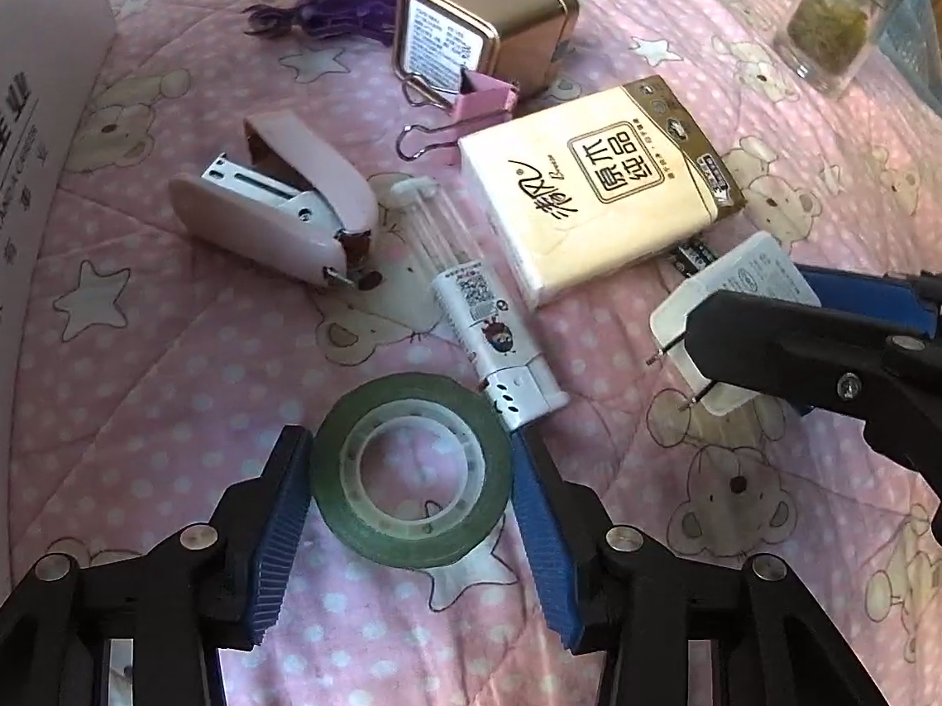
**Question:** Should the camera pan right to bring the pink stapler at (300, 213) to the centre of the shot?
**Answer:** No.

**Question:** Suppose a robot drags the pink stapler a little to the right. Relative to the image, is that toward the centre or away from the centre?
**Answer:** Toward the centre.

